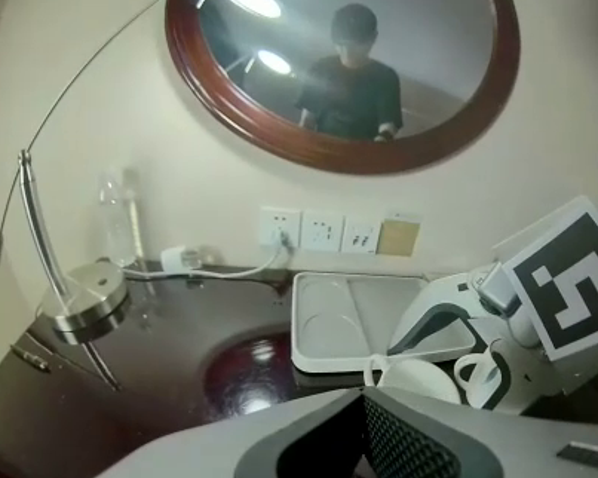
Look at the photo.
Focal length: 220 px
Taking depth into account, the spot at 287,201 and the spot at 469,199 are 468 millimeters apart.
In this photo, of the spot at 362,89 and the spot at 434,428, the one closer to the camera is the spot at 434,428.
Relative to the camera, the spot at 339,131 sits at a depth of 441 millimeters.
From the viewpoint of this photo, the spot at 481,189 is 469 millimeters away.
